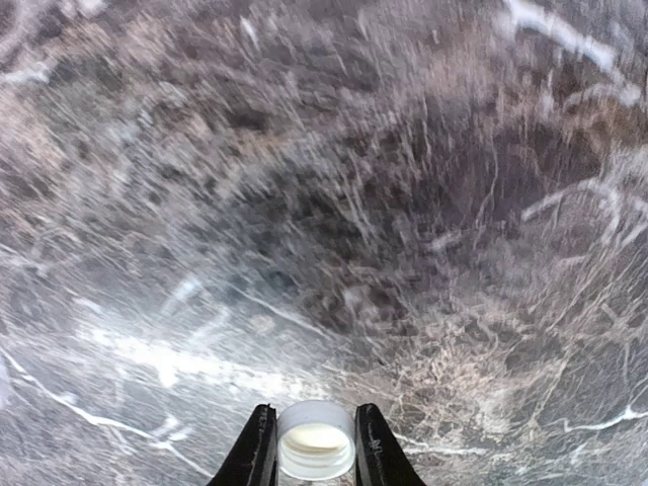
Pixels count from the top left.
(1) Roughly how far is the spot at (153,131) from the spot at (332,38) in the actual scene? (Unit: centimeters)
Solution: 7.1 centimeters
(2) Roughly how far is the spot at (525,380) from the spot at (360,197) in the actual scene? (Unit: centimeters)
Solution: 11.3 centimeters
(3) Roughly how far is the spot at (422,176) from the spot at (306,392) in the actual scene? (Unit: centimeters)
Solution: 9.5 centimeters
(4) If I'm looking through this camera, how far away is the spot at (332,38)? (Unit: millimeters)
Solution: 102 millimeters
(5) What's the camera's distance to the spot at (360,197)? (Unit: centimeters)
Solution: 11.5 centimeters
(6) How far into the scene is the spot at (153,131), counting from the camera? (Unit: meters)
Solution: 0.112 meters
